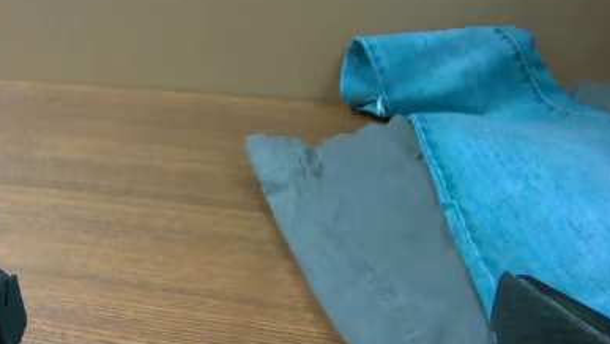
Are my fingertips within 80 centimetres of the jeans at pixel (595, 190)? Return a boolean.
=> true
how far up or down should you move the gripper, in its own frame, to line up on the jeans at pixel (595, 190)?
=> 13.9 centimetres down
